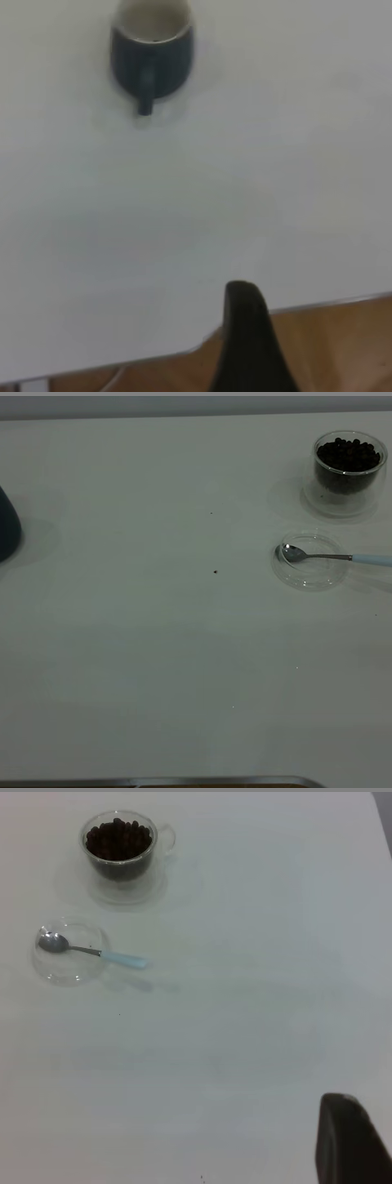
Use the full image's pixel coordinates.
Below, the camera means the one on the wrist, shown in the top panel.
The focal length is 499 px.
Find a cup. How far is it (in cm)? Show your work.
Position in the image: (152, 49)
Opposite edges: (110, 58), (193, 58)
Span in the image = 193 − 110 = 83 px
True span ≈ 8.9 cm
Depth = focal length × true span ÷ span in the image = 499 × 8.9 ÷ 83 = 53.5 cm
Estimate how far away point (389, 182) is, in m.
0.53
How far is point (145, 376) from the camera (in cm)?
121.9
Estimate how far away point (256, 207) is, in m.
0.52
